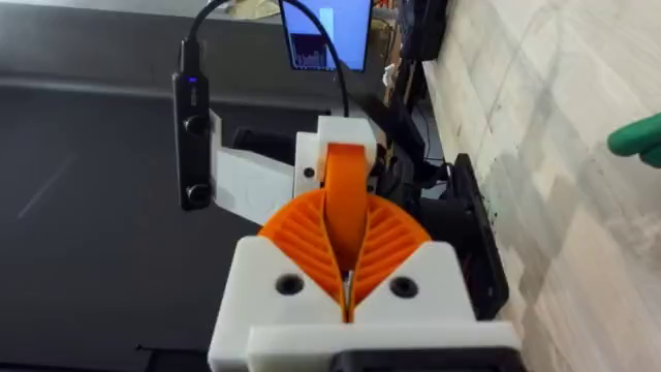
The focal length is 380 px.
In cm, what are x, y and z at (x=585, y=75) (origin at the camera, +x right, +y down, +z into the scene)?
(17.3, -7.3, 26.2)

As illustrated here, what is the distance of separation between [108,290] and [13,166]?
1.423 metres

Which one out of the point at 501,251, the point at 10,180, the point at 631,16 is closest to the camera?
the point at 631,16

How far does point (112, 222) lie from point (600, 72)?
9.007 ft

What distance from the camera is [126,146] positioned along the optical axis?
300.5 centimetres

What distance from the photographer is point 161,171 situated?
2.828 meters

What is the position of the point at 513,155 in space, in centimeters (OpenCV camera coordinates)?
(16.8, -2.4, 35.5)

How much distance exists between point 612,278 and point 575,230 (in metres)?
0.043

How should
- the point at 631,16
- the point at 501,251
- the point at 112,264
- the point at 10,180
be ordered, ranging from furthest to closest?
the point at 10,180 > the point at 112,264 > the point at 501,251 > the point at 631,16

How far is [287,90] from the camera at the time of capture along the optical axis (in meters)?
3.452

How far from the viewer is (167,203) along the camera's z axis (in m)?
2.590

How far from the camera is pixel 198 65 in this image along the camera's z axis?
0.316m

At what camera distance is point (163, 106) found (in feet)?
11.273

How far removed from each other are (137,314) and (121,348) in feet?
0.590

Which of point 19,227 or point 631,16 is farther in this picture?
point 19,227

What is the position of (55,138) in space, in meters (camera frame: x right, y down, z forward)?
(-2.206, -0.329, 2.973)

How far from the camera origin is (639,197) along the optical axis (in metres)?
0.207

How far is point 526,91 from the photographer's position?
342mm

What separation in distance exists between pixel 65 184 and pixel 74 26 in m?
1.434

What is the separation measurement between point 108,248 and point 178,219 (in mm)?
423

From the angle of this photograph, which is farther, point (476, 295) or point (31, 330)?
point (31, 330)

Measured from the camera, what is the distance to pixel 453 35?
1.897 ft

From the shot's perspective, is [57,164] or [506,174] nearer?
[506,174]
